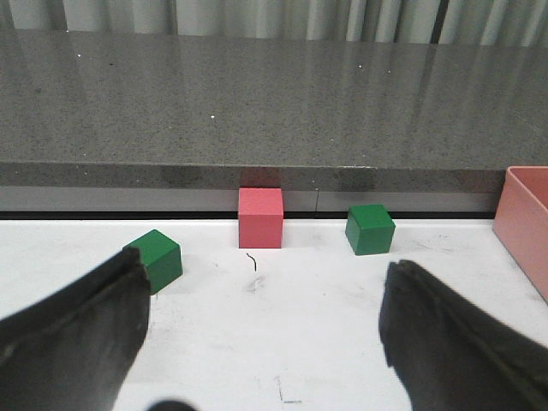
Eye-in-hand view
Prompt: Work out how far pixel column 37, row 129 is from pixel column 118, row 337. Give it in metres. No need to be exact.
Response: 0.64 m

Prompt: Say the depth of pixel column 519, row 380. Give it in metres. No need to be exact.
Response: 0.07 m

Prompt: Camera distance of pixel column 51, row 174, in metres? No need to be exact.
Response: 0.57 m

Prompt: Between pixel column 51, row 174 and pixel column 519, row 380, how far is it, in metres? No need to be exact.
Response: 0.61 m

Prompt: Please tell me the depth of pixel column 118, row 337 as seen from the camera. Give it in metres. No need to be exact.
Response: 0.10 m

